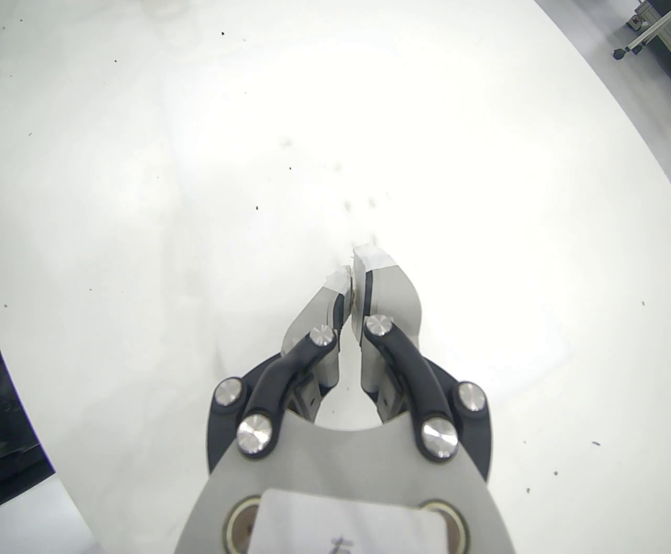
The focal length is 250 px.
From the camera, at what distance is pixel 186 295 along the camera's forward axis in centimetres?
15.6

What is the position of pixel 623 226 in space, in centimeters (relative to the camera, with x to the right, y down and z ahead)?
(25.9, -3.8, 21.9)

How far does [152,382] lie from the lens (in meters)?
0.14

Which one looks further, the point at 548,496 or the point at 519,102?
the point at 519,102

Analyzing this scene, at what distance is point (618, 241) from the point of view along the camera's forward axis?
21.5 cm

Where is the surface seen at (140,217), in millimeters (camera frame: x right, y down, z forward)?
(-136, -33, 161)

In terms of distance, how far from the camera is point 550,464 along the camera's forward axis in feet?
0.55

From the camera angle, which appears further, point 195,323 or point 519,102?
point 519,102

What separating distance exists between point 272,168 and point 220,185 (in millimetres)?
38

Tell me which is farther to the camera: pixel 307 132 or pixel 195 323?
pixel 307 132

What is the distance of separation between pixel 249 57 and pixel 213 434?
25.7 centimetres

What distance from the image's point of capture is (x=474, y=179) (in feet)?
0.67

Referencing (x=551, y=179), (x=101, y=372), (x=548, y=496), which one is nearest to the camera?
(x=101, y=372)

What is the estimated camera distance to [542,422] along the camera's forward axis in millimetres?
174

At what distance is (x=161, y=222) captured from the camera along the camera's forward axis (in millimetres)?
162

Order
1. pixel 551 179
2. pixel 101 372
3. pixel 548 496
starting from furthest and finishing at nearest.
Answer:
pixel 551 179 → pixel 548 496 → pixel 101 372

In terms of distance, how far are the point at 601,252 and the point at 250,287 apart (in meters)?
0.29

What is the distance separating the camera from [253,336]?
0.16 metres

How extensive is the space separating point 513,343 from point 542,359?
0.03 metres

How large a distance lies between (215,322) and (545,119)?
33.4 centimetres

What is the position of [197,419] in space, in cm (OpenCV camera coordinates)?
(-8.7, 9.1, 14.4)

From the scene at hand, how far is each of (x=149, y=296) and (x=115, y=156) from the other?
0.351ft

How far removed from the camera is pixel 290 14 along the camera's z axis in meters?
0.21
